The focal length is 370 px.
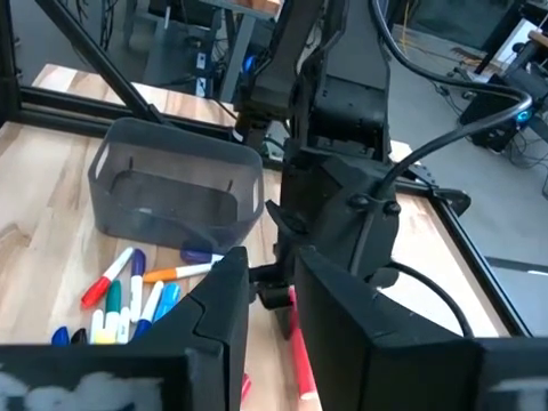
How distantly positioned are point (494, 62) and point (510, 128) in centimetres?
136.7

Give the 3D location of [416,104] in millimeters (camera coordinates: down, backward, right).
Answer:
(-958, -3617, 1336)

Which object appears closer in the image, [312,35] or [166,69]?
[312,35]

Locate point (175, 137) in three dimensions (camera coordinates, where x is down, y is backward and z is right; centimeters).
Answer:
(-9.1, -48.8, -13.3)

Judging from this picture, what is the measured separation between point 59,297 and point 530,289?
2.412 m

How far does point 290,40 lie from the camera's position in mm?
467

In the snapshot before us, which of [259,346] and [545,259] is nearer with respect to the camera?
[259,346]

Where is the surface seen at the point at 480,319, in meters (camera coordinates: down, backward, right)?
(0.159, -0.543, 0.287)

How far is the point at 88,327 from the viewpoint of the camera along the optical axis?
343 millimetres

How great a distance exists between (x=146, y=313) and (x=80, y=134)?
311mm

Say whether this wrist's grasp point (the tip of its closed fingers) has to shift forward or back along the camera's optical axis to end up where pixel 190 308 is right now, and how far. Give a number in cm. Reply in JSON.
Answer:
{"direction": "back", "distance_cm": 4.3}

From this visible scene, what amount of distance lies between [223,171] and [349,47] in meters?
0.280

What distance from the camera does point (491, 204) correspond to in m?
2.683

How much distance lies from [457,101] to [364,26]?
4.218 metres

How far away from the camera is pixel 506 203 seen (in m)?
2.768

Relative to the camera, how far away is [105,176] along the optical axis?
448 mm

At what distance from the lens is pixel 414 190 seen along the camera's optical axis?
71.7 cm

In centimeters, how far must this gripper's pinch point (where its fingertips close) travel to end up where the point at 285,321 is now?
33.6

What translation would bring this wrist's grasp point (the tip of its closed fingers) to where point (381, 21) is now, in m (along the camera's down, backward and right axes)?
(-0.164, -0.189, 0.084)

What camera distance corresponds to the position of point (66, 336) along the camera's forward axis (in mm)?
324

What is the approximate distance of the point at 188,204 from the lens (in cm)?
50.4

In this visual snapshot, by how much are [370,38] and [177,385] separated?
318 mm

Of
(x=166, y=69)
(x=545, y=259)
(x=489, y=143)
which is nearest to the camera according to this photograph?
(x=166, y=69)

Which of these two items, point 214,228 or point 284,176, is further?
point 214,228

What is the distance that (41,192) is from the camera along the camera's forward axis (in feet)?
1.414

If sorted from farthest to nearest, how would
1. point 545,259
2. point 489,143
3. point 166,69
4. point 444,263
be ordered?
point 489,143
point 545,259
point 166,69
point 444,263

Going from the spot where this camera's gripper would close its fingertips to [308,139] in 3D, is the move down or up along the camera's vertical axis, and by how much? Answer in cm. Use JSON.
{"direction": "up", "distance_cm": 6.9}
